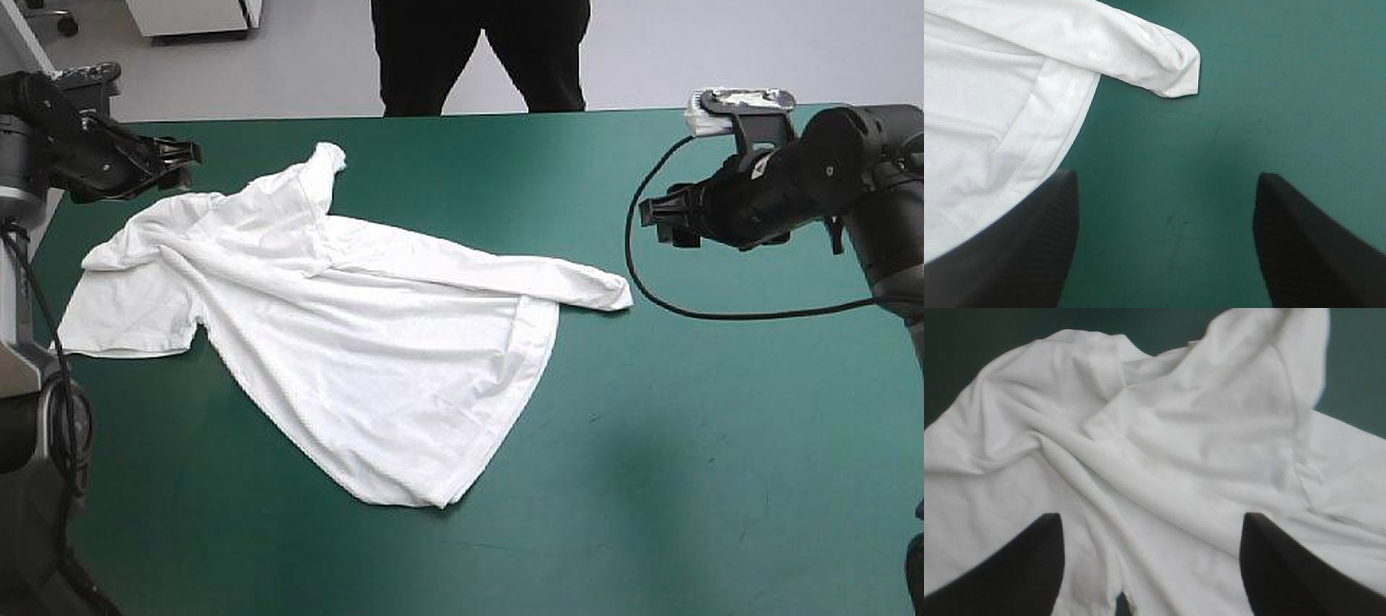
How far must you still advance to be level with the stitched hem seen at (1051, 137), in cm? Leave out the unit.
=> 22.7
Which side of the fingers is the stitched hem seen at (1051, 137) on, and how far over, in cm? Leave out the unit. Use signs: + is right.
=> -10.2
